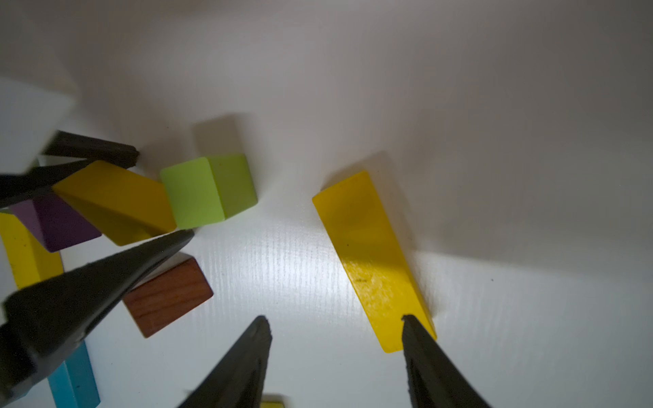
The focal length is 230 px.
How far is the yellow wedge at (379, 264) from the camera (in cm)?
11.5
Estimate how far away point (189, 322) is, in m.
0.17
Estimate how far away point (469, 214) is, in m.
0.12
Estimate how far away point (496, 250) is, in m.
0.12
